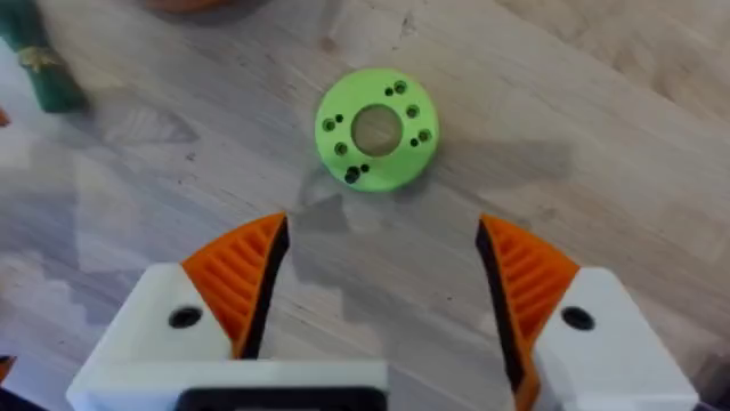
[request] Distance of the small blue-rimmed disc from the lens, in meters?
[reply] not in view
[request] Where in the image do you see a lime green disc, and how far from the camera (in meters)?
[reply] (374, 129), 0.313 m
